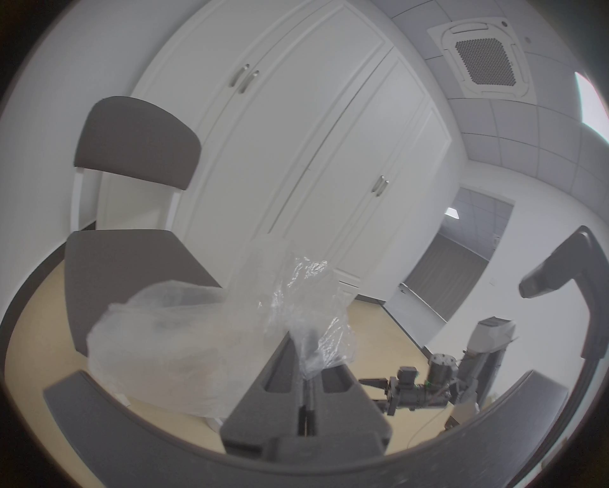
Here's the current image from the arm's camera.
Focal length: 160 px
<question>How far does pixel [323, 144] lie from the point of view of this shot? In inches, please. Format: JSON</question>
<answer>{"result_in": 24.8}</answer>
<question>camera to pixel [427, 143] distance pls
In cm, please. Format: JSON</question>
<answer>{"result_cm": 77.7}</answer>
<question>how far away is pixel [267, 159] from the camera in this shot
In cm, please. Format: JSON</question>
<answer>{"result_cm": 59.3}</answer>
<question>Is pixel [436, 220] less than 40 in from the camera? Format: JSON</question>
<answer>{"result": false}</answer>
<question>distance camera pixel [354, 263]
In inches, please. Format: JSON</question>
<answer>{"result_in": 40.1}</answer>
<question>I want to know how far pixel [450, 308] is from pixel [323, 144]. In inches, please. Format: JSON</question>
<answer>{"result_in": 263.1}</answer>
